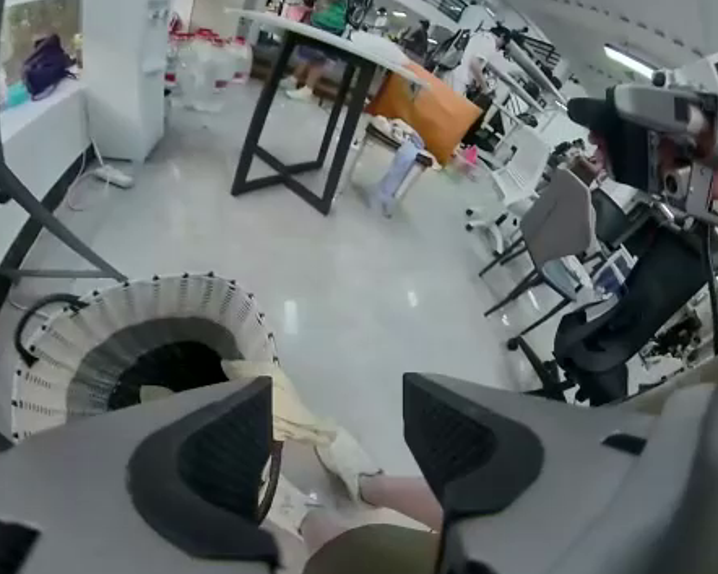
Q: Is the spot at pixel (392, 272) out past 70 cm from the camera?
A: yes
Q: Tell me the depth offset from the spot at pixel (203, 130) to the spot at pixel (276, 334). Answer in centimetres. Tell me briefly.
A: Approximately -37.0 cm.
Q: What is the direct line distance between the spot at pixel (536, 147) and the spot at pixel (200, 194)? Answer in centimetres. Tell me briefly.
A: About 193.1 cm, straight-line.
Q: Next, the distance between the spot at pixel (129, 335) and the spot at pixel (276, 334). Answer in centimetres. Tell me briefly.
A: Close to 45.1 cm.
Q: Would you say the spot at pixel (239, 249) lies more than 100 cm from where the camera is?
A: no
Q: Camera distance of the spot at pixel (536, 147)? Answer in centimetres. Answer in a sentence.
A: It's roughly 123.0 cm from the lens.
